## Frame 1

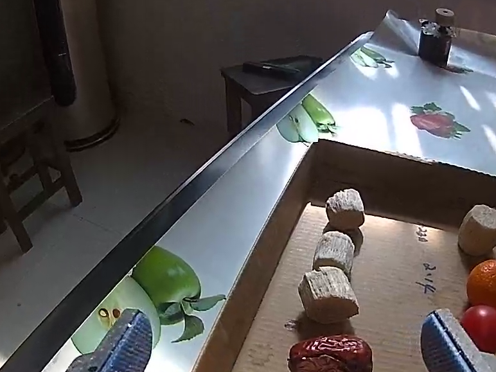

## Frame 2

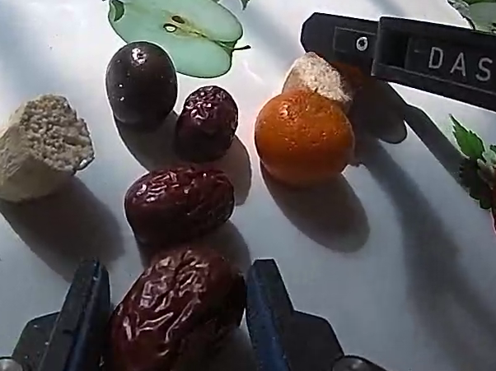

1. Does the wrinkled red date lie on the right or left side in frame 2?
left
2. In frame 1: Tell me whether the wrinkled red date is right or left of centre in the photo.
right
